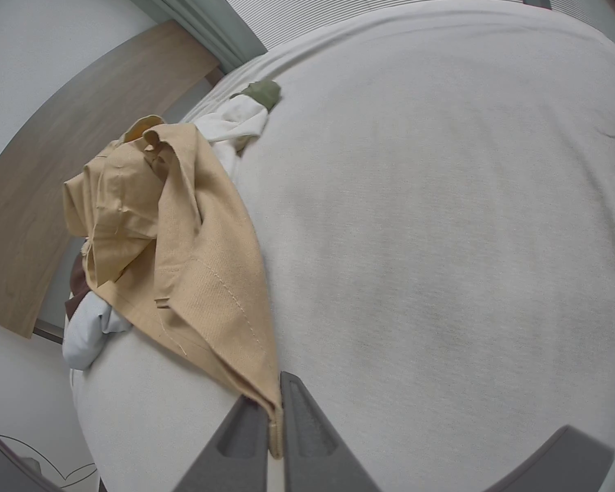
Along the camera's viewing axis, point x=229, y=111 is 0.247 metres out.
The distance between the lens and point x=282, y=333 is 0.108 metres.
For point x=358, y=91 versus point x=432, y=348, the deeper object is point x=358, y=91.
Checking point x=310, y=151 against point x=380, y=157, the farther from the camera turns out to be point x=310, y=151.
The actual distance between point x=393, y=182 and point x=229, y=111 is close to 0.239 metres.
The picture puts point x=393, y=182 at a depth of 0.128 metres.
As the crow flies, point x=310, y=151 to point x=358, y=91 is 0.102 metres.
